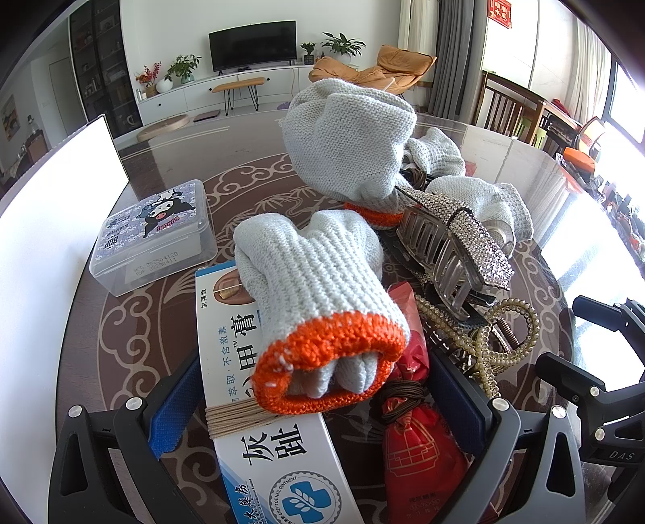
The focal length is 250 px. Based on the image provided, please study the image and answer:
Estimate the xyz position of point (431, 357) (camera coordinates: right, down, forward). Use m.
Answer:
(0.049, 0.033, 0.095)

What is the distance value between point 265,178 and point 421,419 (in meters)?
0.212

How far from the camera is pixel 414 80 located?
1273mm

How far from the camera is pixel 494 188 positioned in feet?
0.441

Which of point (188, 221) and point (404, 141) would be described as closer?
point (404, 141)

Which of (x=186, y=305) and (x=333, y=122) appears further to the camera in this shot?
(x=186, y=305)

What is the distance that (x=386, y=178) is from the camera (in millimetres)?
108

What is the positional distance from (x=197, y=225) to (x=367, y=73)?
5.524ft

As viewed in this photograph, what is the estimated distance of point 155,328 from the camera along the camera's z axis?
12.1cm

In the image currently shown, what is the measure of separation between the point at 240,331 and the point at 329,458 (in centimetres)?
5.9

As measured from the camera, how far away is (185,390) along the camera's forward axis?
3.12 inches

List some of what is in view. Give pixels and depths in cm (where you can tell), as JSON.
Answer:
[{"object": "red pouch", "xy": [419, 452], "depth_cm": 6.8}, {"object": "orange-cuffed glove", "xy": [323, 306], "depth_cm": 5.7}, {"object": "white container wall", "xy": [57, 218]}, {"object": "ointment box", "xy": [258, 443], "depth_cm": 6.9}]

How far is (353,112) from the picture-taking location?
84mm

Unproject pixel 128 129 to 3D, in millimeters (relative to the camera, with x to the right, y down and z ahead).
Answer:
(-2177, -1746, 1852)

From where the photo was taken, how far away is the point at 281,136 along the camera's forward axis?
0.882 feet

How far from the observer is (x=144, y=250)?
4.76 inches

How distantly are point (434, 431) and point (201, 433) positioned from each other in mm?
100

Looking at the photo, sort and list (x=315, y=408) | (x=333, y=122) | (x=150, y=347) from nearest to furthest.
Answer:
(x=315, y=408), (x=333, y=122), (x=150, y=347)
